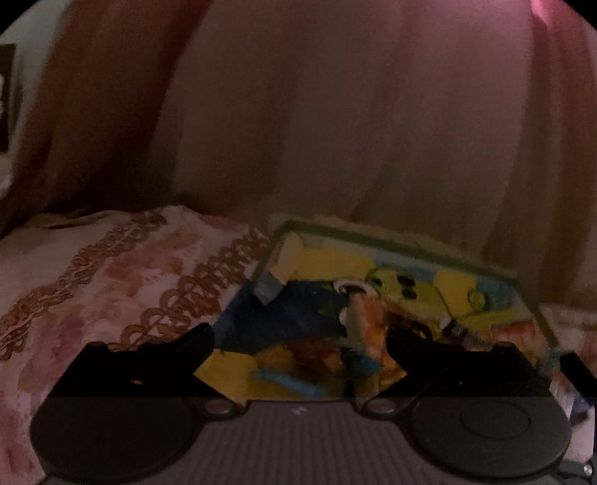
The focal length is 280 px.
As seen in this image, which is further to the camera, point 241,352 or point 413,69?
point 413,69

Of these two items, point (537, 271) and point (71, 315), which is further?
point (537, 271)

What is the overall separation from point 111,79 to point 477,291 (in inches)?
22.73

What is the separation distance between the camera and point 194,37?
0.244 m

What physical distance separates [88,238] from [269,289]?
0.268m

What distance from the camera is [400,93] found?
1.081 feet

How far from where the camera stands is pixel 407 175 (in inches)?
15.40

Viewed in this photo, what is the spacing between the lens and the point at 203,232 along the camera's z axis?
299 millimetres

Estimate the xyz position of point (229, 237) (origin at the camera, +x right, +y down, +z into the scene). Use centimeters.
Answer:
(-8.4, -2.5, 32.1)

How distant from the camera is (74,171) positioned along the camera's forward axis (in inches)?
12.17

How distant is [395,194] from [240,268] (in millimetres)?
273

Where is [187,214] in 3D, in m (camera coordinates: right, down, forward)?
(-0.143, -0.056, 0.328)

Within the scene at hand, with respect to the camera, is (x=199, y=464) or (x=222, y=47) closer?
(x=199, y=464)

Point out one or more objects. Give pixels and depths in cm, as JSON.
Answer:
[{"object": "floral bed cover", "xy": [93, 268], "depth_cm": 25.7}]

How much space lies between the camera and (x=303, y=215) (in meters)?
0.465

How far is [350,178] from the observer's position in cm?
41.9

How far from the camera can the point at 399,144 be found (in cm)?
36.9

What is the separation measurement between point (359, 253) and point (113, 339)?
28.5cm
